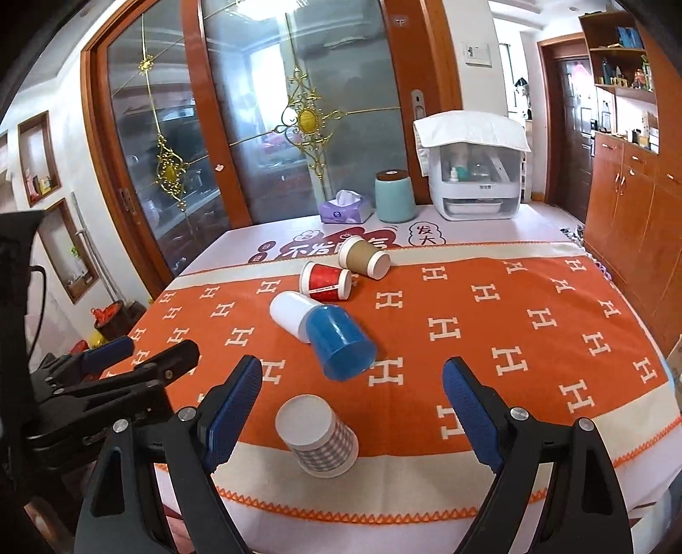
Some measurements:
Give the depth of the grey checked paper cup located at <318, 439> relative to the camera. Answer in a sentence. The depth of the grey checked paper cup located at <318, 439> is 198 millimetres.
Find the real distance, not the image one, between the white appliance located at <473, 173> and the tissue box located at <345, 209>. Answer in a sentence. The Euclidean distance from the white appliance located at <473, 173> to the tissue box located at <345, 209> measures 384 millimetres.
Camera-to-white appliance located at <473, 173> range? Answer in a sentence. The estimated depth of the white appliance located at <473, 173> from the camera is 597 millimetres.
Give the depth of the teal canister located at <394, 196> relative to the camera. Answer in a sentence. The photo places the teal canister located at <394, 196> at a depth of 674 millimetres.
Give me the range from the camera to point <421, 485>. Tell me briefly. From the lens, point <421, 485> is about 212 millimetres away.
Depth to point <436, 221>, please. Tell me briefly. Point <436, 221> lies at roughly 700 millimetres from the camera.
